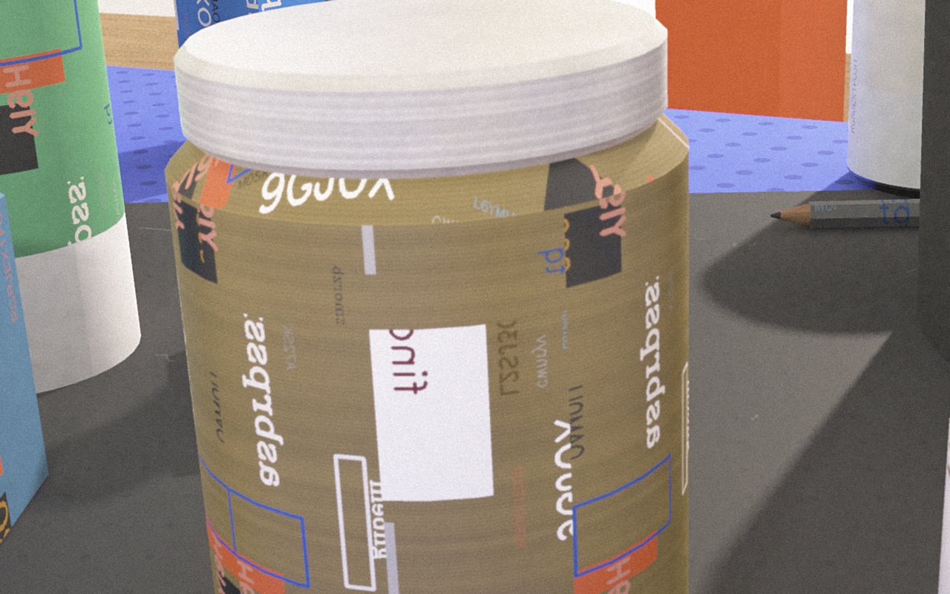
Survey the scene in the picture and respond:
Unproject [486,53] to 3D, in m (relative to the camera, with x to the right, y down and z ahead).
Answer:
(0.002, -0.035, 0.219)

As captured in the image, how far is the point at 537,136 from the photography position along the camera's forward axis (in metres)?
0.212

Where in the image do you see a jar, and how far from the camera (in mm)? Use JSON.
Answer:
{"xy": [436, 298], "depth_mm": 212}

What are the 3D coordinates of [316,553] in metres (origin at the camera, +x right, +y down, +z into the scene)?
(-0.024, 0.039, 0.231)

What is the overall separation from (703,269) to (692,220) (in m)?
0.056

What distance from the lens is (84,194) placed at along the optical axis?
0.420 m

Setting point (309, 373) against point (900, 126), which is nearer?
point (309, 373)

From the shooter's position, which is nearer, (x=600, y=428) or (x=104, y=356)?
(x=600, y=428)

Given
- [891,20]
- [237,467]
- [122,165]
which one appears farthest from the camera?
[122,165]

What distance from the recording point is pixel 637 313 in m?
0.228

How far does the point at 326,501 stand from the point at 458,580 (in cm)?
2.3

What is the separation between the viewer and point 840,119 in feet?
12.259

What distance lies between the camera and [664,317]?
0.235 meters

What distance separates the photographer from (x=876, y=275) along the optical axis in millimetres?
484

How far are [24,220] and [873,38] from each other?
314 millimetres

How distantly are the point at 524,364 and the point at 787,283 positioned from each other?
0.279m

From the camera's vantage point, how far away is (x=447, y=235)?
0.209 metres

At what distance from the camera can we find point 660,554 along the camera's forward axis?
24.7 cm
